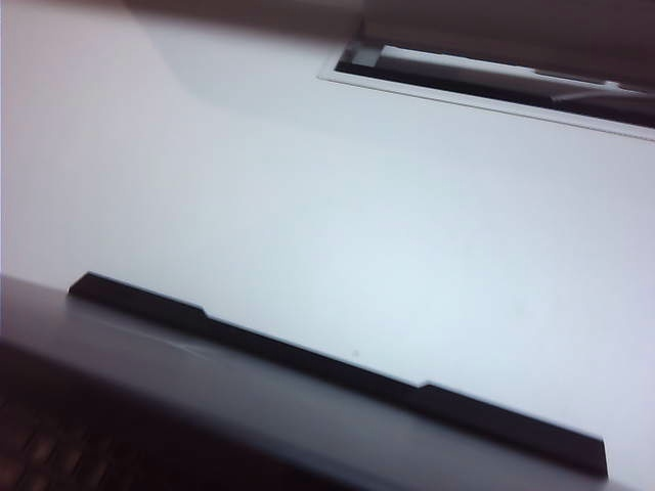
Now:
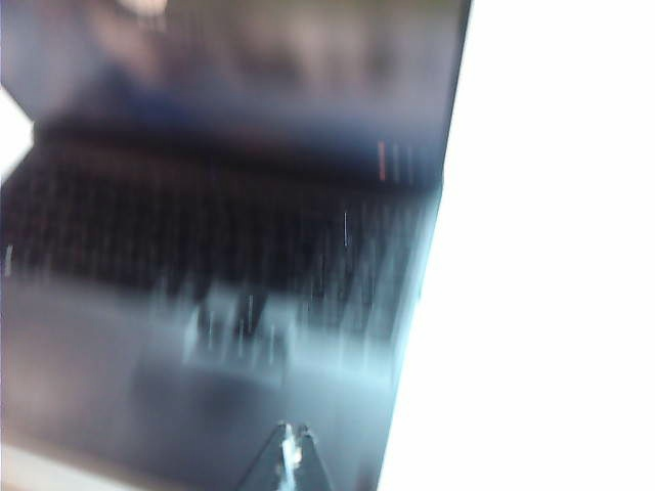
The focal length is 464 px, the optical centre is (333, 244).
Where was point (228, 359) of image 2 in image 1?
out of view
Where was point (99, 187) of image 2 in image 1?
[128, 415]
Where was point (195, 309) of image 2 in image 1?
out of view
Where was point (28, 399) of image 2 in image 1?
out of view
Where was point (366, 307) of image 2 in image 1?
out of view
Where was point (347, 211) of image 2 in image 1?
out of view
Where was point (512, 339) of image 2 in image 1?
out of view
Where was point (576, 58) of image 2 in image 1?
out of view
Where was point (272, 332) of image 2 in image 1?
out of view
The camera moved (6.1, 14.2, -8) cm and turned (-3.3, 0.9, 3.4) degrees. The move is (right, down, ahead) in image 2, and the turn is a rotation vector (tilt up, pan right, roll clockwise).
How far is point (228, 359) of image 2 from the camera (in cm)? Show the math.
In image 1: out of view, so can't triangulate
Depth: about 28.9 cm
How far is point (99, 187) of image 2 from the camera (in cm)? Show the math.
In image 1: (128, 415)
Lens distortion: small
Corrected for the turn = (128, 415) rotated by (3.3, -0.9, -3.4) degrees = (133, 398)
Shift in y = 398 - 187 = 211 px
Pixels from centre = 398 - 244 = 154 px
Depth = (focal length * move down - pixels from centre * move ahead) / shift = (464 * 14.2 - 154 * (-8)) / 211 = (6588.8 - (-1232)) / 211 = 7820.8 / 211 = 37.1 cm
